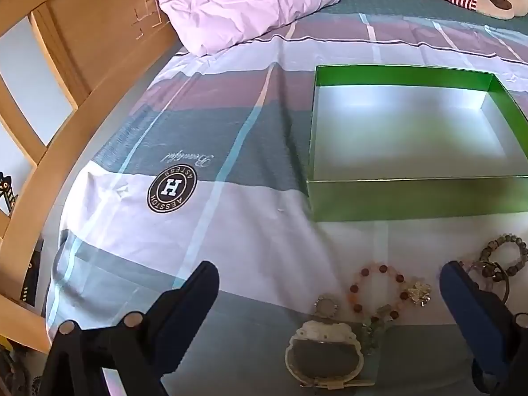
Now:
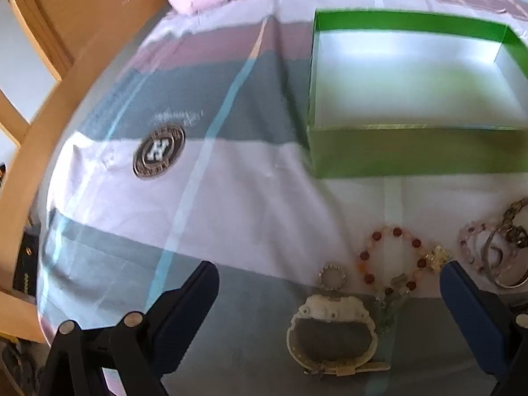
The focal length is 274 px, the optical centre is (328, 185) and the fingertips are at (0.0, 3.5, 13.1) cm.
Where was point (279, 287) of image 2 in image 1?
[281, 314]
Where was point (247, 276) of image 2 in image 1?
[252, 304]
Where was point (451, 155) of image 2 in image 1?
[432, 201]
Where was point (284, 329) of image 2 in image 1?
[283, 348]
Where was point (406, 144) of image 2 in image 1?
[392, 193]
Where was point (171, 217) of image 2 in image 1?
[184, 249]
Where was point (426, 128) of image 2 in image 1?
[413, 179]
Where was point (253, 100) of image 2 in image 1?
[259, 147]
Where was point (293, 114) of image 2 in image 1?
[295, 163]
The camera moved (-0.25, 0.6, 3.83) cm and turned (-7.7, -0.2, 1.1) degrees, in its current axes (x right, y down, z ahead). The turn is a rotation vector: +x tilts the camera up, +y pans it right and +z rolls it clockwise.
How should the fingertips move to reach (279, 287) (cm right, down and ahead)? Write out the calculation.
Same point in image 1: (281, 314)
Lens distortion: too large to triangulate
Depth by eye ≈ 20.7 cm
Right of the camera ≈ -3.9 cm
Down from the camera ≈ 8.2 cm
Offset = (right, down, depth) - fingertips = (-3.9, 8.2, 20.7) - (0.0, 3.5, 13.1) = (-3.9, 4.7, 7.6) cm
Is that point where the fingertips would close? no
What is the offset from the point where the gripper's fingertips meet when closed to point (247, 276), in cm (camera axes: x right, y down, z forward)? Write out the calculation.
Same point in image 1: (252, 304)
Lens distortion: too large to triangulate
Depth by eye ≈ 21.3 cm
Right of the camera ≈ -6.8 cm
Down from the camera ≈ 7.6 cm
Offset = (right, down, depth) - fingertips = (-6.8, 7.6, 21.3) - (0.0, 3.5, 13.1) = (-6.8, 4.1, 8.2) cm
Is that point where the fingertips would close? no
